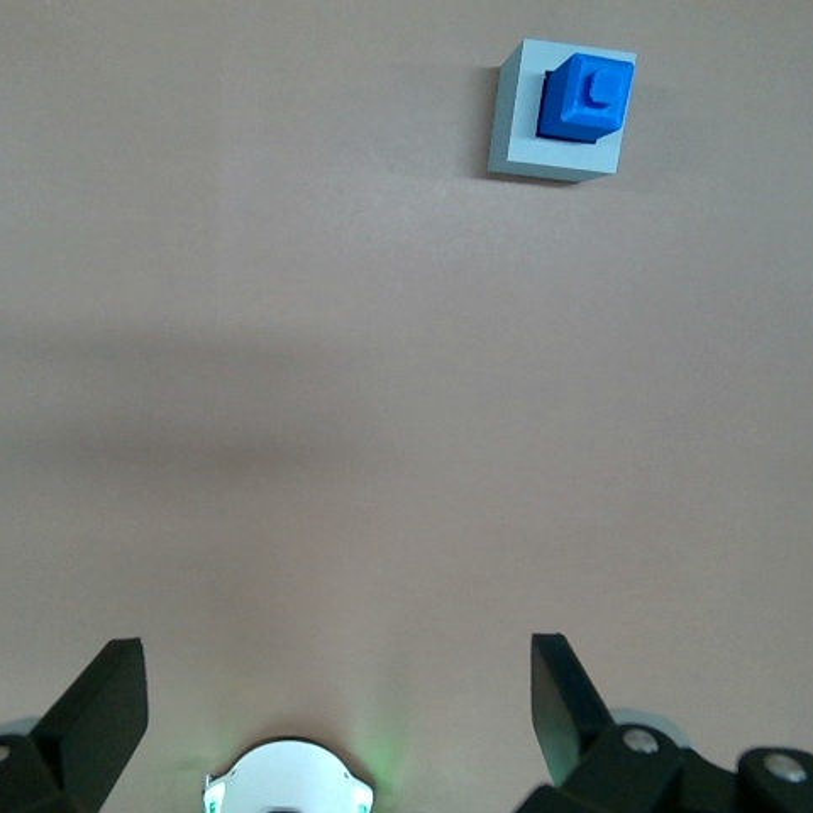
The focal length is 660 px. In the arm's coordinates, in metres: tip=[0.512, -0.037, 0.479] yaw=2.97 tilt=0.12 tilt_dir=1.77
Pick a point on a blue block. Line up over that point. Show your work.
Blue block: pixel (586, 94)
Spot straight below the gripper: (354, 344)
Offset right in the picture ≈ 0.168 m
Offset up in the picture ≈ 0.192 m
Picture right, in the arm's axes = (cos(yaw), sin(yaw)) = (cos(2.97), sin(2.97)) = (-0.985, 0.171)
Picture up, in the arm's axes = (-sin(yaw), cos(yaw)) = (-0.171, -0.985)
Move = offset right × picture right + offset up × picture up = 0.168 × (-0.985, 0.171) + 0.192 × (-0.171, -0.985) = (-0.198, -0.160) m
Target = tip + move = (0.512, -0.037) + (-0.198, -0.160) = (0.314, -0.197) m
Distance to move = √((-0.198)² + (-0.160)²) = 0.255 m
Lined up to begin with (within 0.02 m)? 0.255 ≥ 0.02, so no
